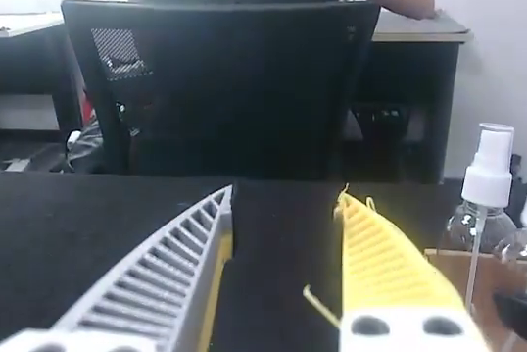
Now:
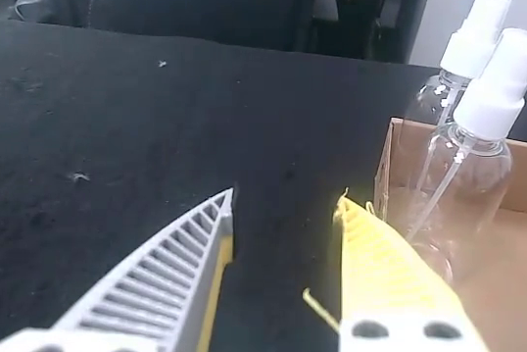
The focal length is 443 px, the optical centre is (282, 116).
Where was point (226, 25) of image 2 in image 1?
[259, 156]
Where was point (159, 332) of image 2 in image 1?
on the gripper
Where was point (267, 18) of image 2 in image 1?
[297, 145]
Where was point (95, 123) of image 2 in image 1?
hidden
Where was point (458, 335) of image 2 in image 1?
on the gripper
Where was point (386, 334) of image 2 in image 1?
on the gripper
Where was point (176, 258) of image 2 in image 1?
on the gripper
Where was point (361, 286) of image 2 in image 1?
on the gripper
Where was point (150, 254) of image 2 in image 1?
on the gripper
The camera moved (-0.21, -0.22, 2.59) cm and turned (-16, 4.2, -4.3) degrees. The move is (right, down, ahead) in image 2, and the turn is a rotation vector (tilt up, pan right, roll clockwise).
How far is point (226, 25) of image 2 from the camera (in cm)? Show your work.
Match in image 1: (259, 156)
Lens distortion: small
Corrected for the turn = (259, 156) rotated by (16, -4.2, 4.3) degrees = (227, 28)
Disparity in y = 28 − 25 = 3 px, too small to triangulate
Estimated depth ≈ 72.1 cm
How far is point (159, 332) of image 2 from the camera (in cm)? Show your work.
Match in image 1: it moves with the camera, so can't triangulate
Estimated depth ≈ 7.5 cm
